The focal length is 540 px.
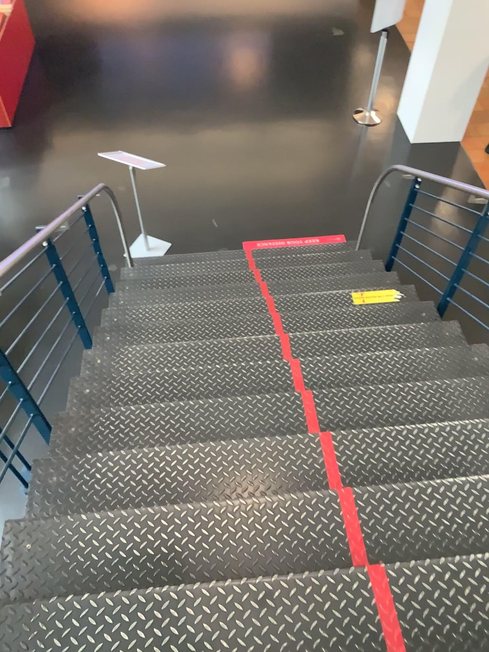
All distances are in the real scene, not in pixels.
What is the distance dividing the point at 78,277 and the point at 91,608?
3271 mm

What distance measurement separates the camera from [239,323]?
11.2ft

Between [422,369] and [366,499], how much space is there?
1074mm

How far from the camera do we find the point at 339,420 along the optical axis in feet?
7.61

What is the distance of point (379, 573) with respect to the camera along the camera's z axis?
1517mm

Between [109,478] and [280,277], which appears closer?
[109,478]

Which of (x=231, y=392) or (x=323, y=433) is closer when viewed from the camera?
(x=323, y=433)

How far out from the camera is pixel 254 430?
231 cm

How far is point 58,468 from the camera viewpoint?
2.09 meters

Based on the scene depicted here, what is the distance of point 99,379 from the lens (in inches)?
109

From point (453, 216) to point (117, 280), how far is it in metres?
2.58

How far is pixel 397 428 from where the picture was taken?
226cm

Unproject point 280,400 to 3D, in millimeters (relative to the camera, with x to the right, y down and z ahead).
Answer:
(170, 373, 2516)

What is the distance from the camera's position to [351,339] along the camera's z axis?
10.2 feet

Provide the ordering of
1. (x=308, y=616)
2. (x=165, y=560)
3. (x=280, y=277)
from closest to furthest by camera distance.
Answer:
(x=308, y=616), (x=165, y=560), (x=280, y=277)

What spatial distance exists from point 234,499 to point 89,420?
0.87 metres

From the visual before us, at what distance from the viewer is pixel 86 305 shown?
392 centimetres

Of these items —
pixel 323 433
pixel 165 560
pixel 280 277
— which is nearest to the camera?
pixel 165 560

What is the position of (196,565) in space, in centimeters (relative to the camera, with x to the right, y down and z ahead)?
(-14, 74, 164)

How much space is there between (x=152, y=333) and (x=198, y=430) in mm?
1127

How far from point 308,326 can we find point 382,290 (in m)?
0.83

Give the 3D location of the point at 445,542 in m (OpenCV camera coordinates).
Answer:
(0.63, 0.69, 1.69)

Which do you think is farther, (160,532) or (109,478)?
(109,478)
